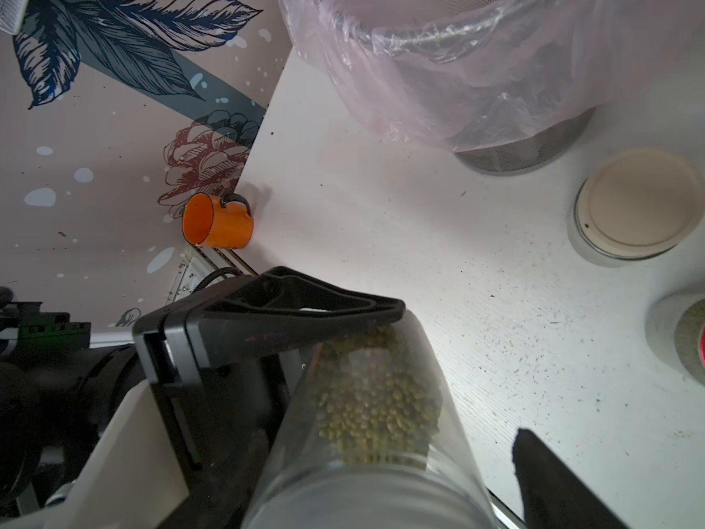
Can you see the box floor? Nope.
